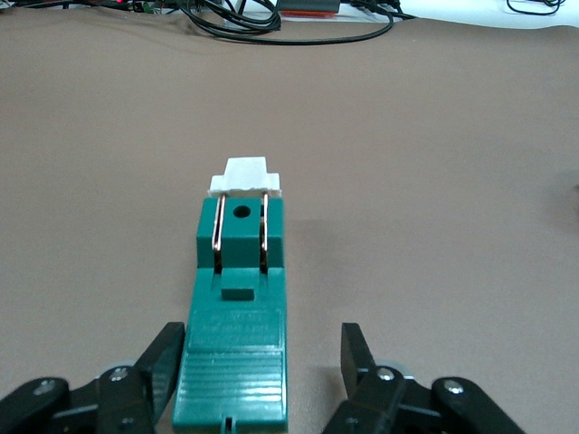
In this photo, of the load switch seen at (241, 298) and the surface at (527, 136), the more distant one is the surface at (527, 136).
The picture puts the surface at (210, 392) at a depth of 0.134 meters.
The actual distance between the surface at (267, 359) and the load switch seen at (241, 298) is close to 0.030 meters.
